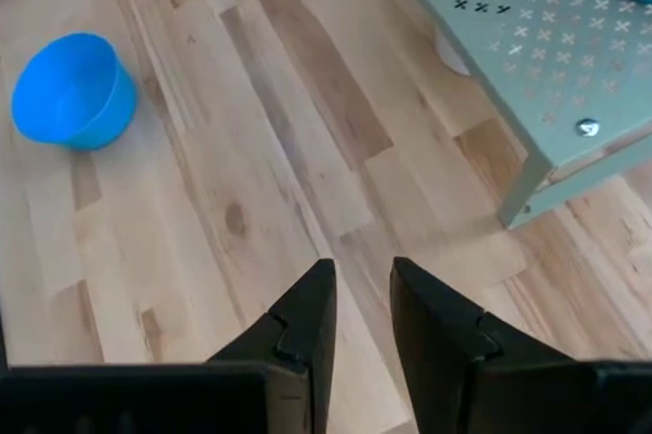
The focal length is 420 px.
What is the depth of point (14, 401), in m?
0.04
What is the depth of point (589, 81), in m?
0.20
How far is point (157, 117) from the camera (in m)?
0.42
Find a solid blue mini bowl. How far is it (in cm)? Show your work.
Pixel: (76, 93)
Opposite edges: (18, 79), (137, 100)
Size in pixels = sqrt((137 - 18)^2 + (100 - 79)^2) = 121 px
Real size ≈ 12.3 cm
Depth = focal length * real size / size in pixels = 420 * 12.3 / 121 = 42.7 cm
